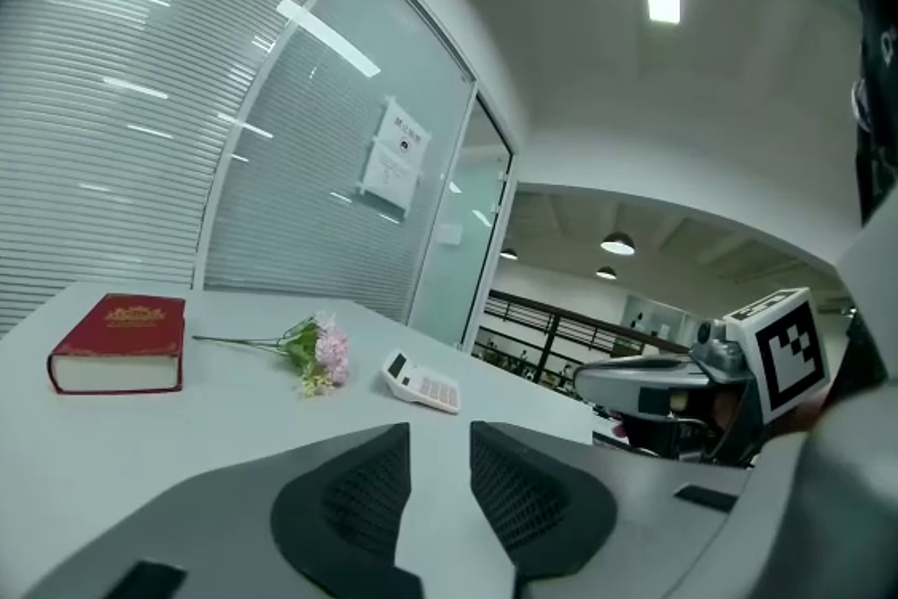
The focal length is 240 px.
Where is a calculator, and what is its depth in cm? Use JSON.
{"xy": [424, 381], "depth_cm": 42.8}
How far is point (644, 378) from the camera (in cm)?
13.8
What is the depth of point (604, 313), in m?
4.15
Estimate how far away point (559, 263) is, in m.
4.46
